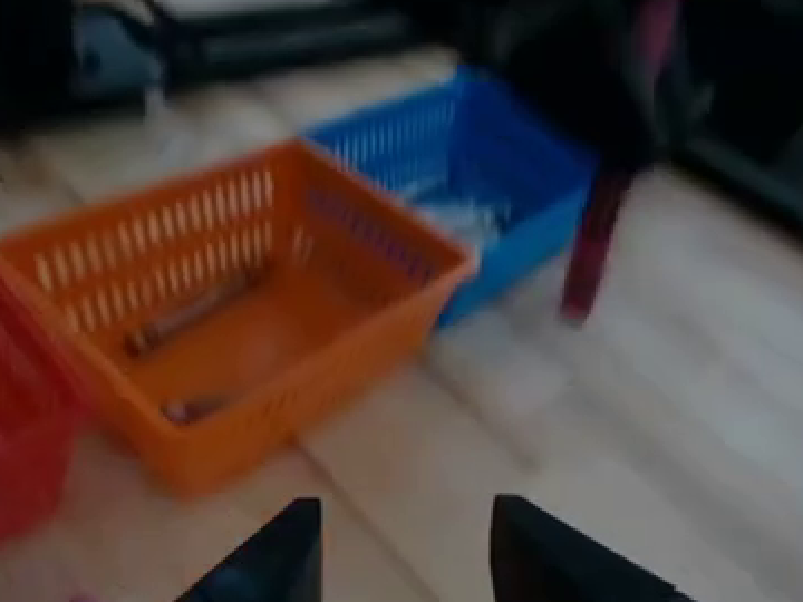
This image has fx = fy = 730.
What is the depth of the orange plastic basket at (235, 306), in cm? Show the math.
True span ≈ 11.5 cm
Edge pixels: (181, 176), (335, 408)
Span in the image = √((335 − 181)² + (408 − 176)²) = 278 px
Distance from the camera = focal length × true span ÷ span in the image = 730 × 11.5 ÷ 278 = 30.2 cm
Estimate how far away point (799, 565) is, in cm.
29.0
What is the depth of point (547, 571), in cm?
8.2
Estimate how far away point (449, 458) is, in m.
0.295
